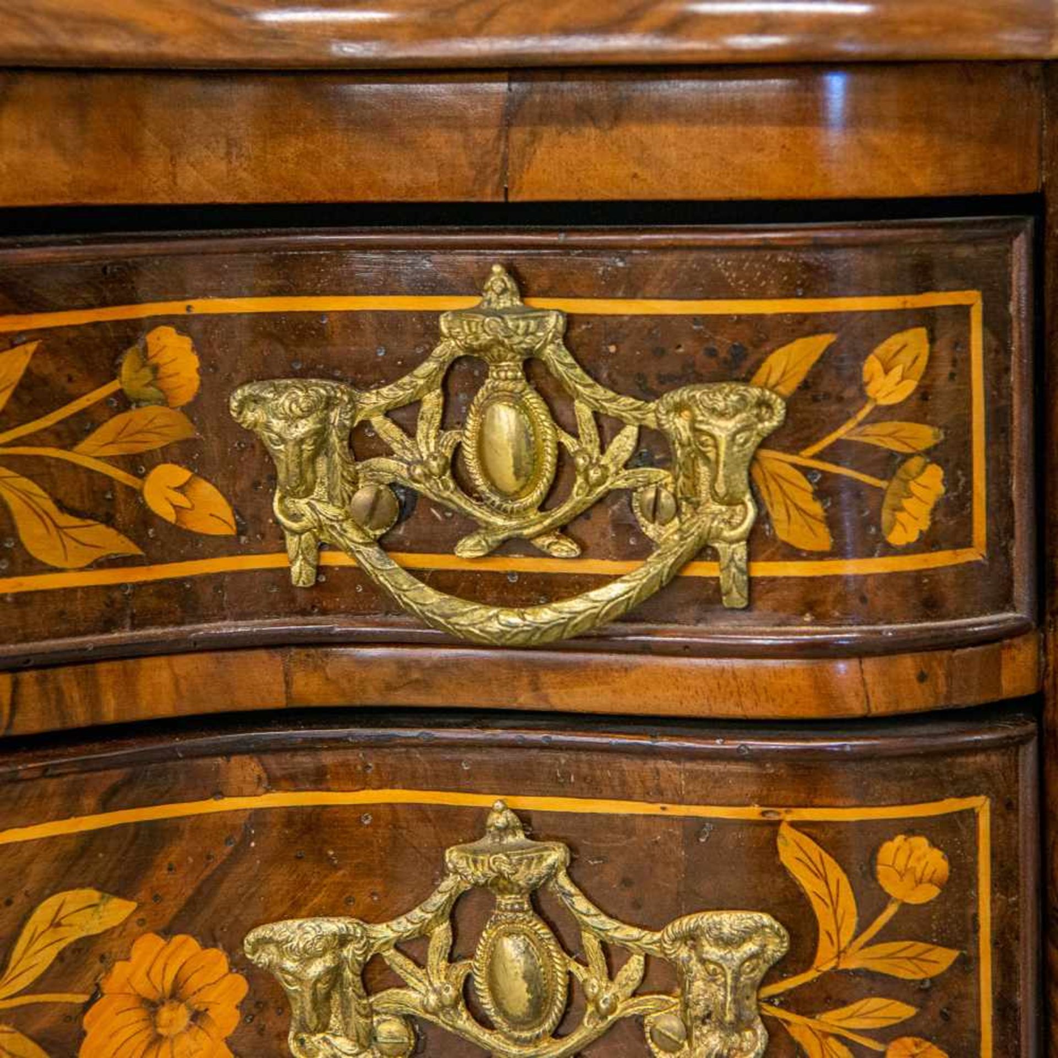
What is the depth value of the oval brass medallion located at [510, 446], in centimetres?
55.5
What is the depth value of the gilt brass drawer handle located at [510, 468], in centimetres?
55.7
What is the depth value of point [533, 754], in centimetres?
58.1
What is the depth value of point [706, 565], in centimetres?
56.1
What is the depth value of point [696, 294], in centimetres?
54.3
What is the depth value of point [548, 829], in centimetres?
58.3
